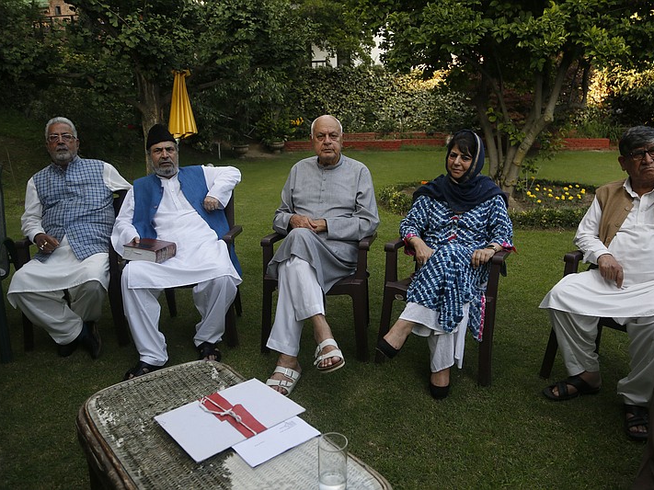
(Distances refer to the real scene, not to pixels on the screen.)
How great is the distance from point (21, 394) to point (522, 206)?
6.07m

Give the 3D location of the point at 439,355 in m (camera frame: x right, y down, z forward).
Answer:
(0.60, 0.59, 2.96)

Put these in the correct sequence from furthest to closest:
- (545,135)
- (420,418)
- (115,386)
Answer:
(545,135)
(420,418)
(115,386)

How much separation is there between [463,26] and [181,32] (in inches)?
151

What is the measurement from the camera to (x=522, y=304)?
4.21 m

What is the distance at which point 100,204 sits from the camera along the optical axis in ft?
12.5

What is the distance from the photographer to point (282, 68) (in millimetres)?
8220

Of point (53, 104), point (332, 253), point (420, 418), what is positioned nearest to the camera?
point (420, 418)

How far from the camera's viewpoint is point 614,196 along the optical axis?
10.1 ft

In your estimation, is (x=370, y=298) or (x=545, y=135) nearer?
(x=370, y=298)

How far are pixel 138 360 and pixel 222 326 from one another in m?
0.56

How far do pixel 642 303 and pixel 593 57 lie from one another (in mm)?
3893

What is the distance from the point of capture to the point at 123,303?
335cm

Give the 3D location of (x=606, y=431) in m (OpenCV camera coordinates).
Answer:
(1.34, 0.90, 2.66)

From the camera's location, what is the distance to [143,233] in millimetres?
3677

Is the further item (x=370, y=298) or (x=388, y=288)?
(x=370, y=298)

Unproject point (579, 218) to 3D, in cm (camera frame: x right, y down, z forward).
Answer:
(287, -30, 629)

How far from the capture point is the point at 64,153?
3729 mm

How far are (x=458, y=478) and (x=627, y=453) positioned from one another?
816 mm

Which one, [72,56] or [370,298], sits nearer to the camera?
[370,298]

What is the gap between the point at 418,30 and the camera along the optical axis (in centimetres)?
593

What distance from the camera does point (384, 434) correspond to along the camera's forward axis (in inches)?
105

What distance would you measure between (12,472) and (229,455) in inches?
51.2
